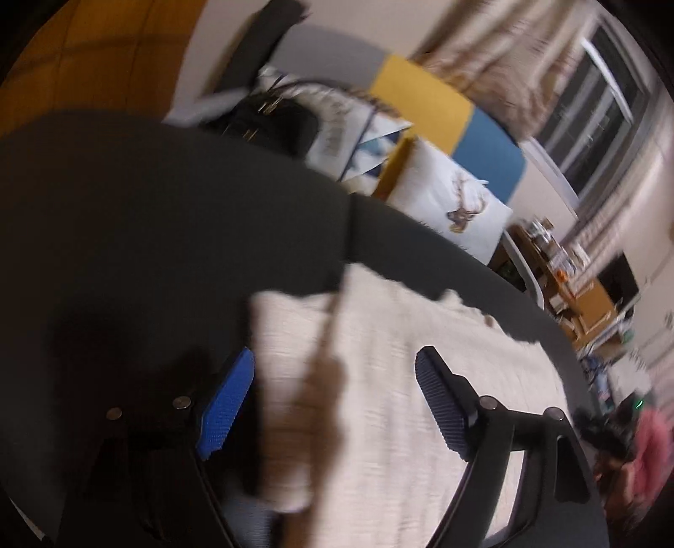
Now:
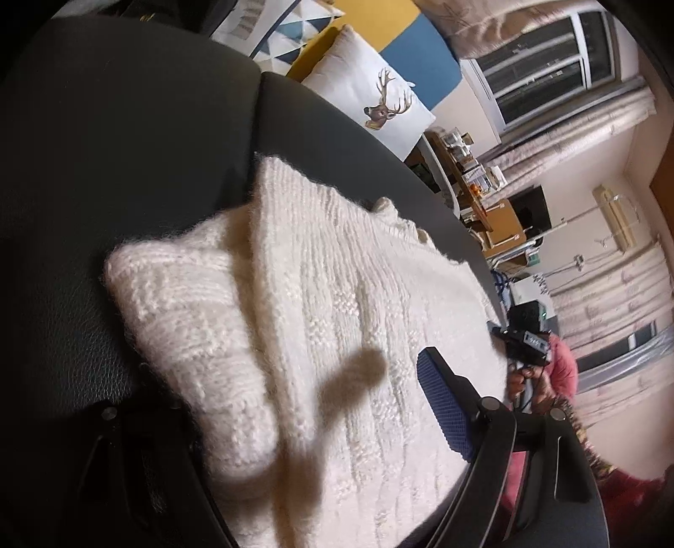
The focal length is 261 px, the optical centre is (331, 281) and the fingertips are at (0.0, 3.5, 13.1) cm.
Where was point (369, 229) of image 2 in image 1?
[425, 310]
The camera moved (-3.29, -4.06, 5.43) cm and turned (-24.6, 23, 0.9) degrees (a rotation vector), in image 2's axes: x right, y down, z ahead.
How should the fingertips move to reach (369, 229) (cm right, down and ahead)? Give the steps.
Same point in image 1: (425, 310)
Lens distortion: too large to triangulate
Depth ≈ 17.3 cm
Right of the camera ≈ 2.6 cm
Down from the camera ≈ -3.6 cm
From the fingertips = (right, down, depth) - fingertips = (2.6, -3.6, 17.3) - (0.0, 3.5, 13.1) = (2.6, -7.1, 4.2) cm
Between the fingers? no
